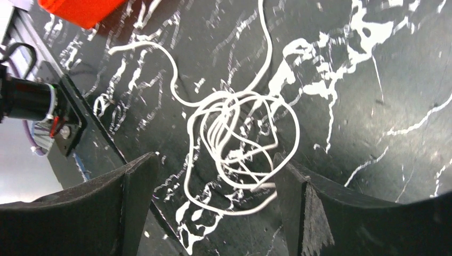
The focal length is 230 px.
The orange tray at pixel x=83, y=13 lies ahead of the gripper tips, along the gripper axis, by 25.2 centimeters.
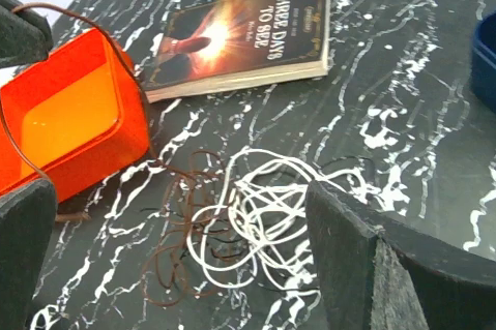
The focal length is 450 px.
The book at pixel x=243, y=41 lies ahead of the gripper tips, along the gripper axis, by 31.8 centimeters.
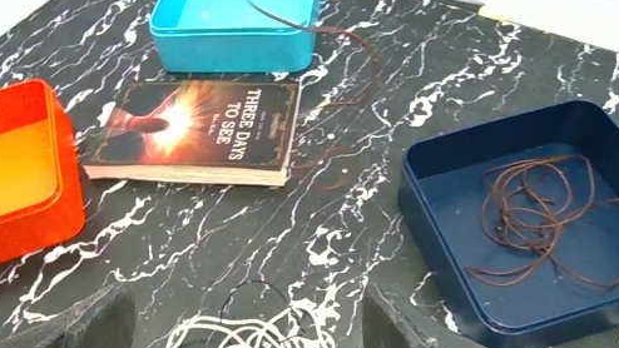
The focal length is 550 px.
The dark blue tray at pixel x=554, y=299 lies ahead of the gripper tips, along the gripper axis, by 15.0 centimeters.
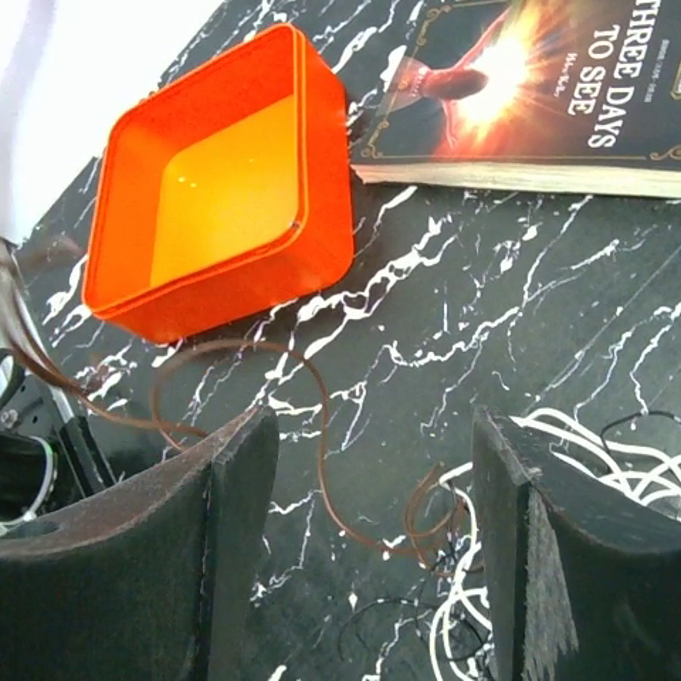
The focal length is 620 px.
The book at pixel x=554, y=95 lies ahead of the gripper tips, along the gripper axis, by 25.6 centimeters.
